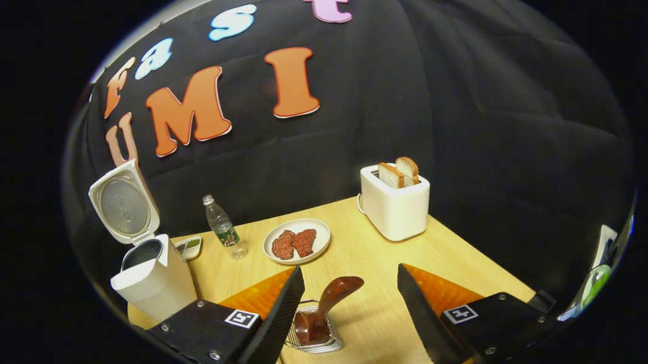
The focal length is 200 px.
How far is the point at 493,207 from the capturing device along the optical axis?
1.659 ft

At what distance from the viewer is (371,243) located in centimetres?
48.7

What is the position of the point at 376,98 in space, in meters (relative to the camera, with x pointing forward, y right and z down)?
(0.660, 0.194, -0.365)

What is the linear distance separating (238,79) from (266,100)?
5.88 inches

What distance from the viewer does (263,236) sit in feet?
2.081

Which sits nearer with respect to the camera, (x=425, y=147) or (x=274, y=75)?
(x=274, y=75)

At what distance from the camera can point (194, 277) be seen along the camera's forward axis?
0.443 meters

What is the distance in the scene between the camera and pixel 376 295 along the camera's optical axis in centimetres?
31.8

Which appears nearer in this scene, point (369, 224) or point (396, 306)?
point (396, 306)

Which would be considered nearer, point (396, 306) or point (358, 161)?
point (396, 306)

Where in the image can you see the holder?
[315,342]

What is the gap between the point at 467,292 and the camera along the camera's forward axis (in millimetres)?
71

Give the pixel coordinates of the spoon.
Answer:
(323, 309)

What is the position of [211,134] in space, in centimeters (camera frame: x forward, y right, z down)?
(60.7, -41.6, -19.5)

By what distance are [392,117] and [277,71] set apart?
0.482 meters

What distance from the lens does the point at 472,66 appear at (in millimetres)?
406

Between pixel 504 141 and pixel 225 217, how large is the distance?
2.990 ft

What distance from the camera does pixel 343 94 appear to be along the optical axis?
2.103 ft

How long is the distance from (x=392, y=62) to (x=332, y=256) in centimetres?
81.3
